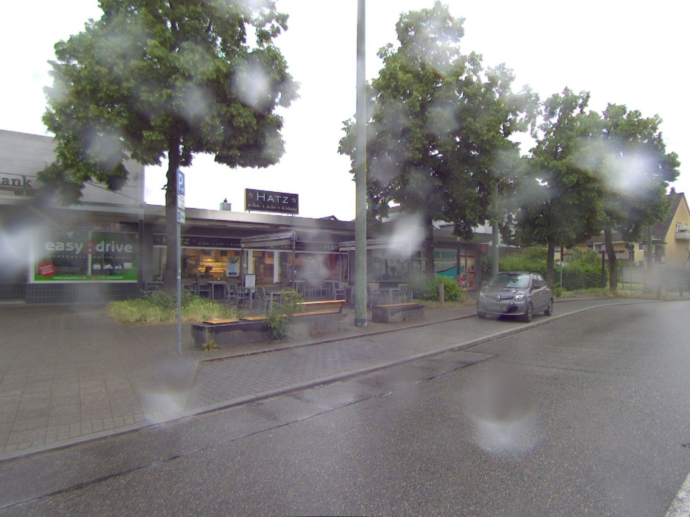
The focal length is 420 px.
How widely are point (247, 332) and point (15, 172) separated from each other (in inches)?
525

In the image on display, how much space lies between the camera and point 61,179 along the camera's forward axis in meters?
12.8

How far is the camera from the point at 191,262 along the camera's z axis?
81.3 feet

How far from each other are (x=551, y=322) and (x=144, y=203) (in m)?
15.5

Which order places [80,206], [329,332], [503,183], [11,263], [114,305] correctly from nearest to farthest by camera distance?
[329,332] → [114,305] → [80,206] → [11,263] → [503,183]

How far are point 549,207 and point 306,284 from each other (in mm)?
14002

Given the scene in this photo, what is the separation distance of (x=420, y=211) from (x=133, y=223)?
12.7 meters

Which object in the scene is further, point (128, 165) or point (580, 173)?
point (580, 173)

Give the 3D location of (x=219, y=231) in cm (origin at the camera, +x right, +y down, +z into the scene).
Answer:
(-601, -125, 2020)

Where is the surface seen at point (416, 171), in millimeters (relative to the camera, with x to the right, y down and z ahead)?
(2980, -3503, 17893)

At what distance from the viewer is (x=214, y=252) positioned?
85.1ft

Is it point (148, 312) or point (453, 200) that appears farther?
point (453, 200)

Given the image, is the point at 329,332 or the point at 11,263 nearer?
the point at 329,332

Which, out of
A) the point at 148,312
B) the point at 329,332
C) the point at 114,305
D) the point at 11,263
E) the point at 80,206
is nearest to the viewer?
the point at 329,332

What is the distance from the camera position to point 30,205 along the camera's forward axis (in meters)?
15.5

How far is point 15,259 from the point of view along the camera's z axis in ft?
56.2

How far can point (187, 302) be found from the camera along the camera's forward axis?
42.5 ft

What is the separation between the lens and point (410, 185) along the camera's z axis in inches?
769

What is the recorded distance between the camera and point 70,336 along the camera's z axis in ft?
28.5

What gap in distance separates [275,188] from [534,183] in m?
13.9

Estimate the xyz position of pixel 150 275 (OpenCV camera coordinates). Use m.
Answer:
(-8.52, 0.74, 18.40)

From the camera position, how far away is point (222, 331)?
26.9 ft

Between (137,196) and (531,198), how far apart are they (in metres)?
20.9
